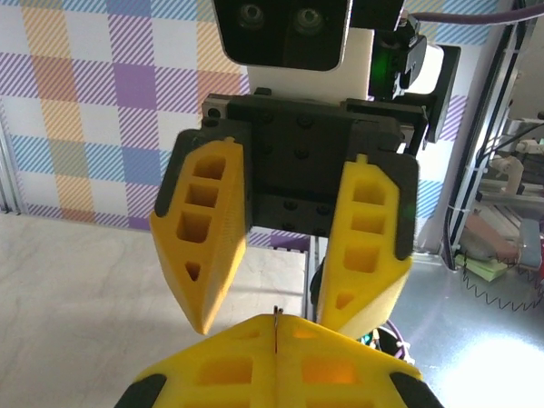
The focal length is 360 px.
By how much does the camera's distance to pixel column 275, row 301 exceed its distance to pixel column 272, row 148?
47 cm farther.
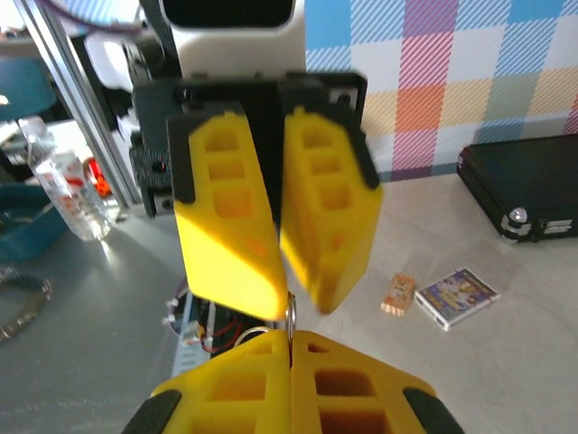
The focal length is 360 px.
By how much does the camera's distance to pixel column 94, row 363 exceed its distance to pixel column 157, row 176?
32 cm farther.
